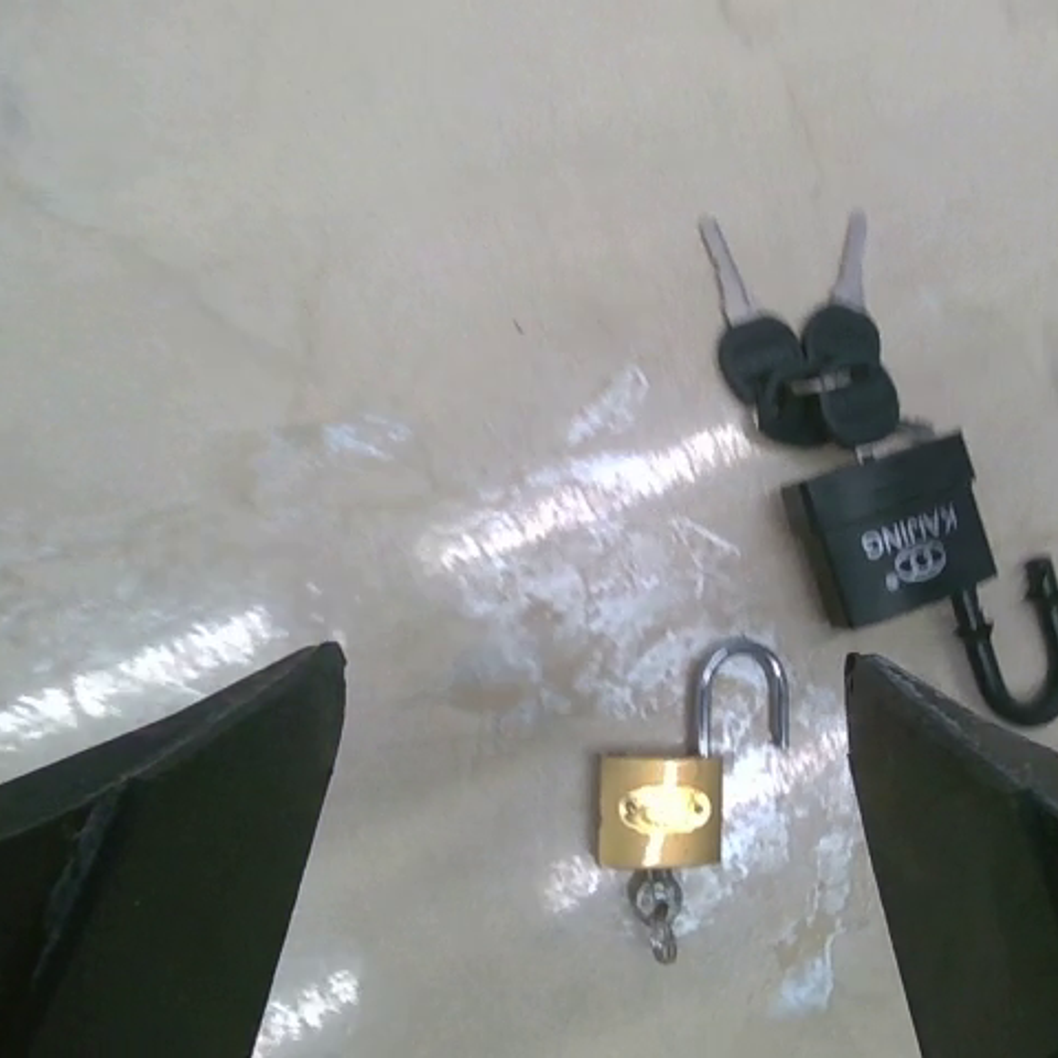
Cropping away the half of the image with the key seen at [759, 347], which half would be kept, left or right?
left
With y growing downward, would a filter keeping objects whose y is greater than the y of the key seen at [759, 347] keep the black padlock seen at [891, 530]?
yes
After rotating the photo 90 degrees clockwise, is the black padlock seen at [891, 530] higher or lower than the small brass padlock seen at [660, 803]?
lower
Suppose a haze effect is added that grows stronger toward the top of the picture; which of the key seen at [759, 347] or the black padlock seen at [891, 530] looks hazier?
the key
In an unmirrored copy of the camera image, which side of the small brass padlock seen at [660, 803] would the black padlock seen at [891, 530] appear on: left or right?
right
